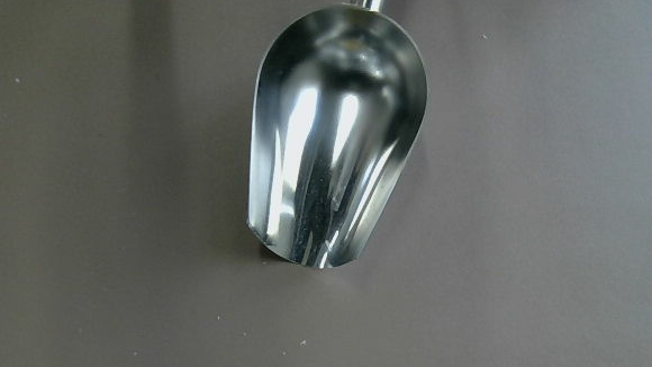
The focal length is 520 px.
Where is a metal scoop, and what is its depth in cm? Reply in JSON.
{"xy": [341, 94], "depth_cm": 30.6}
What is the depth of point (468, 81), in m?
0.336
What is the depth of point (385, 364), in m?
0.317
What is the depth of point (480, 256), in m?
0.325
